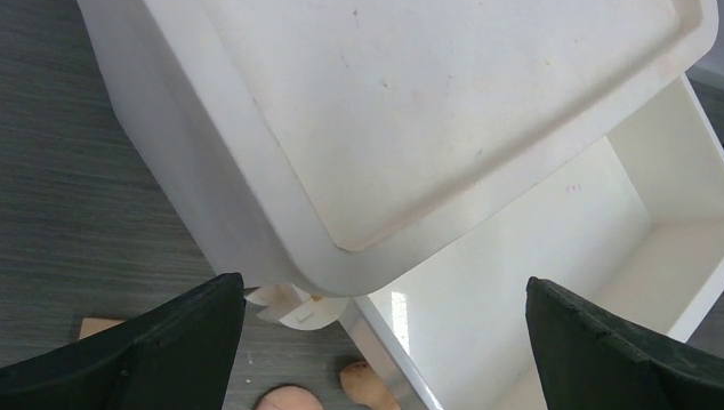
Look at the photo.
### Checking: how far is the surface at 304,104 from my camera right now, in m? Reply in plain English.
The distance from the camera to the surface at 304,104 is 0.18 m.

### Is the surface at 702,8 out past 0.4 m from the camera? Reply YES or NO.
NO

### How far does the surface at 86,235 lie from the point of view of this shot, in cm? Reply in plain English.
The surface at 86,235 sits 36 cm from the camera.

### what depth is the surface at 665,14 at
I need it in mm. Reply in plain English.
The estimated depth of the surface at 665,14 from the camera is 255 mm.

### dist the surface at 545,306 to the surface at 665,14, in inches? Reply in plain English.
Measured in 3D, the distance from the surface at 545,306 to the surface at 665,14 is 8 in.

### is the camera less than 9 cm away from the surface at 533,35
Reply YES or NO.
NO

